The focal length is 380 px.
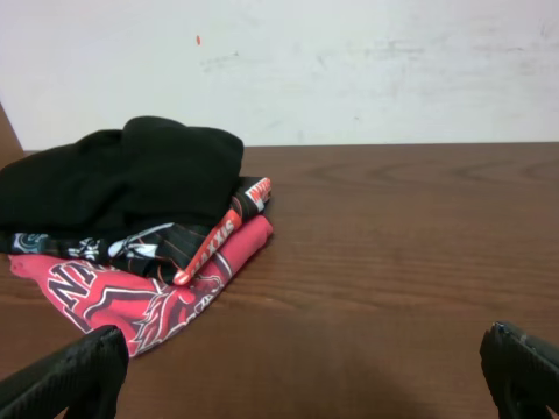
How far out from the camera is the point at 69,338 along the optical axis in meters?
0.321

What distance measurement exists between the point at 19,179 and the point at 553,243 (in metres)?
0.526

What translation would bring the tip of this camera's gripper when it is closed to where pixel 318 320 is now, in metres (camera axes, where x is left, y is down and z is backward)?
(-0.027, 0.058, -0.216)

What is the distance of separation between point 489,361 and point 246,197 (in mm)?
302

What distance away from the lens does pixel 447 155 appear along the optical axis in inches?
21.42

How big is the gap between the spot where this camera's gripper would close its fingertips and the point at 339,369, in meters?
0.198

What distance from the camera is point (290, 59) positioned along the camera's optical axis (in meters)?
0.553

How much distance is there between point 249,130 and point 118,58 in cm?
22.4

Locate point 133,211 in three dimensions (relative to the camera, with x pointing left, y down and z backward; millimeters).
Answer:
(120, 1, -322)

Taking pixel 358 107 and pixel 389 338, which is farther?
pixel 358 107

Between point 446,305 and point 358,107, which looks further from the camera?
point 358,107

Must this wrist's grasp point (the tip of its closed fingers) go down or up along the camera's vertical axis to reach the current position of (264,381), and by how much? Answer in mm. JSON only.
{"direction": "down", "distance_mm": 89}

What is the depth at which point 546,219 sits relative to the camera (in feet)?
1.304

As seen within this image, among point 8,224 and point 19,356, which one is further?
point 8,224

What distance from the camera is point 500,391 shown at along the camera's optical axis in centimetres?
8.2

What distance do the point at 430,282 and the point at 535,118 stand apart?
0.384 meters

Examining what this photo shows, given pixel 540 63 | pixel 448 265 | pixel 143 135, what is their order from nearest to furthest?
pixel 448 265 < pixel 143 135 < pixel 540 63

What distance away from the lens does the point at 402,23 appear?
50.5cm

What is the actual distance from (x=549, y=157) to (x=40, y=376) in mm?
628

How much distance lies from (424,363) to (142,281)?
0.229 m

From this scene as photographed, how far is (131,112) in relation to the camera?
635mm

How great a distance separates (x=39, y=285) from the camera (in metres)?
0.352

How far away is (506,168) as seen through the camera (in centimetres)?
50.0

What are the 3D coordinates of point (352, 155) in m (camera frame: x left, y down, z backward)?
(-0.111, -0.082, -0.569)

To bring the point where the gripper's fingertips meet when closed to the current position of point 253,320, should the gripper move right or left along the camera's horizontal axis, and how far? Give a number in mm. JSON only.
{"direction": "left", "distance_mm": 27}

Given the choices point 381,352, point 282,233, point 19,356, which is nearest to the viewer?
point 381,352

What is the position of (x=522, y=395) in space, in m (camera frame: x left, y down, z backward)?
(-0.051, 0.039, -0.075)
